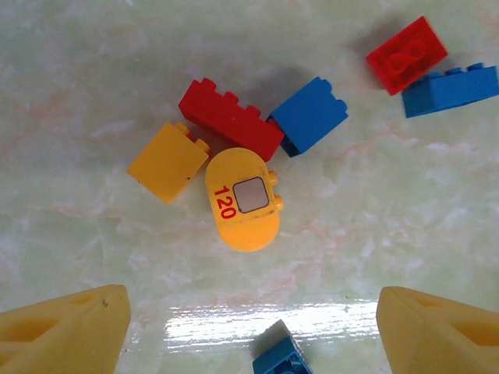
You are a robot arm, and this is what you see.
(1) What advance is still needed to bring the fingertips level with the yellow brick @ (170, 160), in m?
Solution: Roughly 0.095 metres ahead of the tips.
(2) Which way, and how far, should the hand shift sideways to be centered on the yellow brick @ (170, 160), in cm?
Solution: 4.9 centimetres left or so.
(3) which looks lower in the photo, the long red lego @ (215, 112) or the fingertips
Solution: The fingertips are lower in the photo.
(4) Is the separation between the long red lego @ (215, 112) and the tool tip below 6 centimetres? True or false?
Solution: false
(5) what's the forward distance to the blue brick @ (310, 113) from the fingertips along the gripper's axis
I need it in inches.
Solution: Still 4.6 inches.
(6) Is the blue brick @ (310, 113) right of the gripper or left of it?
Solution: Right.
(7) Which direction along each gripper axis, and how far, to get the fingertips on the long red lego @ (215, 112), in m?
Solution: Shift 0.023 metres left, 0.022 metres up and 0.112 metres forward.
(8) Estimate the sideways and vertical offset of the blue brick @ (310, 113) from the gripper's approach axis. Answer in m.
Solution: The sideways and vertical offset from the gripper's axis to the blue brick @ (310, 113) is 0.034 metres right and 0.020 metres up.
